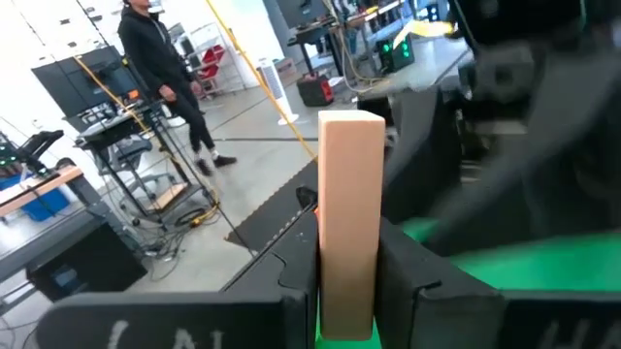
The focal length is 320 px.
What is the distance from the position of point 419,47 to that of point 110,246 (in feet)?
15.993

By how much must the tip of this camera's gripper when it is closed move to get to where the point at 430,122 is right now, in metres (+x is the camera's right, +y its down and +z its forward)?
(0.040, -0.043, 0.025)

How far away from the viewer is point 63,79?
2281 mm

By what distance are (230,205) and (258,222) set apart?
567mm

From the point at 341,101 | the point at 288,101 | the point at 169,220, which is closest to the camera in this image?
the point at 169,220

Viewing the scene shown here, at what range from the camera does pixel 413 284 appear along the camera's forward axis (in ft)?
0.206

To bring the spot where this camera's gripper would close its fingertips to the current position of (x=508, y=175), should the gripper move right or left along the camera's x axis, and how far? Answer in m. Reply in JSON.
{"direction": "right", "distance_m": 0.047}

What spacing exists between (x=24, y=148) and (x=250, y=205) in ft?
5.446

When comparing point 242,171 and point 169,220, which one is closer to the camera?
point 169,220

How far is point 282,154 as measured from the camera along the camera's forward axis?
3.382m

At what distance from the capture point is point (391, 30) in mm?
4684

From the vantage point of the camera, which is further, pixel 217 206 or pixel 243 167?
pixel 243 167

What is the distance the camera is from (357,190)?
0.260 feet

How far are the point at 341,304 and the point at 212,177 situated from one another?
11.968 feet

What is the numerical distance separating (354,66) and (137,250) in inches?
138.65

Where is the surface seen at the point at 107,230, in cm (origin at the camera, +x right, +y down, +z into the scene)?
(-139.2, 35.9, 210.5)

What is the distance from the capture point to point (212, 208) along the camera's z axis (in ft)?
9.373

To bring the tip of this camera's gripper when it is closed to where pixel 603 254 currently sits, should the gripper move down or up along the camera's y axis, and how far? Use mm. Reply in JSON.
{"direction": "down", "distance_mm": 64}

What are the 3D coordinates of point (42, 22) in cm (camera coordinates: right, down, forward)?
(-243.8, -139.0, 280.1)

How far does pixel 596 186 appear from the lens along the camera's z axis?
0.104 metres

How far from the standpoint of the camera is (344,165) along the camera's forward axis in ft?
0.255

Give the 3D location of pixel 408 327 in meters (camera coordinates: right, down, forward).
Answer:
(0.020, 0.031, 0.064)

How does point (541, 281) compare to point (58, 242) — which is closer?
point (541, 281)

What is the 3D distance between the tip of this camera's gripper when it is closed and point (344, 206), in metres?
0.031

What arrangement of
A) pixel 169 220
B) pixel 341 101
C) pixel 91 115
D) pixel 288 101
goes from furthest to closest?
1. pixel 288 101
2. pixel 341 101
3. pixel 169 220
4. pixel 91 115

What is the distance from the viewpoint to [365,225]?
0.082 m

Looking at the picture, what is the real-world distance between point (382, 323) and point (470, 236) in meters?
0.036
